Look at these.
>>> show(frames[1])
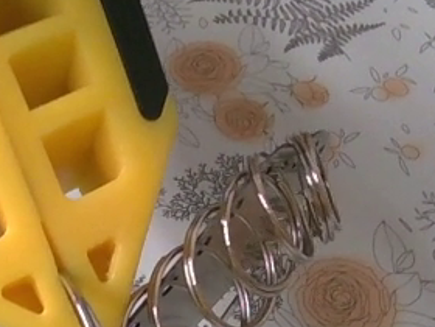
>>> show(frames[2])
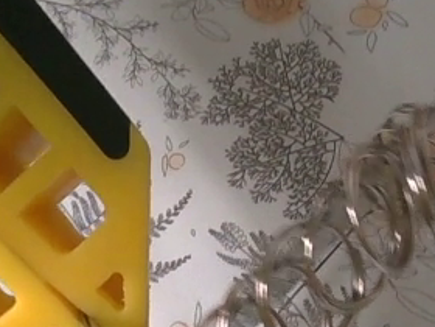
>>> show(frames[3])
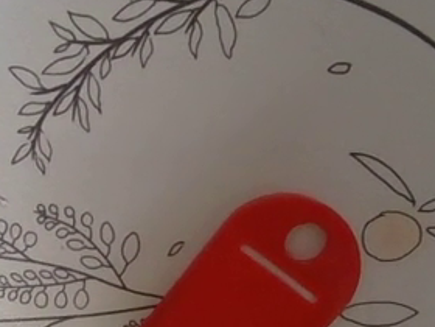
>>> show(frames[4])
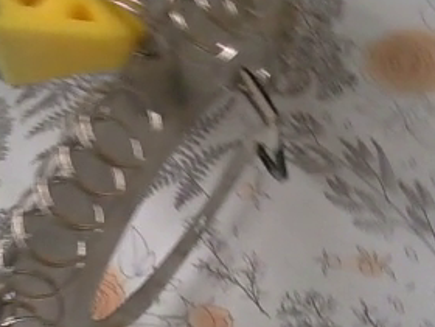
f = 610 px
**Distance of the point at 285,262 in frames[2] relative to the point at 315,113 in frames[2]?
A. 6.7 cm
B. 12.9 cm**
A

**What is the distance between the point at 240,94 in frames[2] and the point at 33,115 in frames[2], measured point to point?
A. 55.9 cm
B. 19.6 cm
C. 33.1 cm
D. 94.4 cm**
B

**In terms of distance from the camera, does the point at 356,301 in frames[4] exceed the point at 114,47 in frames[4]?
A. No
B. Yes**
B

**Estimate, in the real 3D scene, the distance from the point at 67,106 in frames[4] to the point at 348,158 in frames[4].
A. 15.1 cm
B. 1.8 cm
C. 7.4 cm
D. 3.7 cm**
A

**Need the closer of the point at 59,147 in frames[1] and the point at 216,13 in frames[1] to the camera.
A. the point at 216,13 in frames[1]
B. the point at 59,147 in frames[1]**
B

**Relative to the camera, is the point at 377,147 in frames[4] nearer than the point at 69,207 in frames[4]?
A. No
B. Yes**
A

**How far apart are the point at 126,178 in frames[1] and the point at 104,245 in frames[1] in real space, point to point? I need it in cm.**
1.0 cm

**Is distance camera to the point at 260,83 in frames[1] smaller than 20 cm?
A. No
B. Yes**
A

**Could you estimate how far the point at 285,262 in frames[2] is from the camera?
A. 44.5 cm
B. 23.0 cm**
B

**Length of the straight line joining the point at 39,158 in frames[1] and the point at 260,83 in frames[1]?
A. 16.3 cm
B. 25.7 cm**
B

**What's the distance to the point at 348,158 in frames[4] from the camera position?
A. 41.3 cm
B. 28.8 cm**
B

